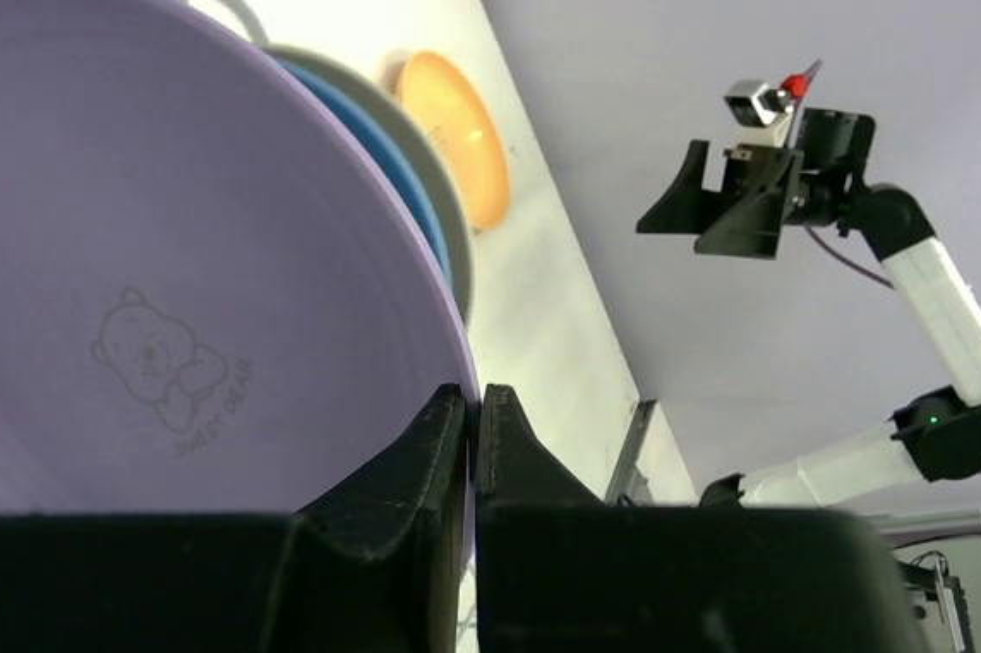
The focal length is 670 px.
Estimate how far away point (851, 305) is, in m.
0.98
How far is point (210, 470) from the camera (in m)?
0.20
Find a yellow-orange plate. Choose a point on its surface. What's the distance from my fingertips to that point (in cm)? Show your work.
Where the fingertips would meet: pixel (473, 398), depth ≈ 14.9 cm
Yellow-orange plate: pixel (448, 108), depth ≈ 74.4 cm
Ahead = object depth - fingertip depth = 74.4 - 14.9 = 59.5 cm
Right of the fingertips ≈ -5.2 cm
Down from the fingertips ≈ -25.6 cm
Distance = √(ahead² + right² + down²) = √(59.5² + (-5.2)² + (-25.6)²) = 65.0 cm
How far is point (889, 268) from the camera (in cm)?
66.1
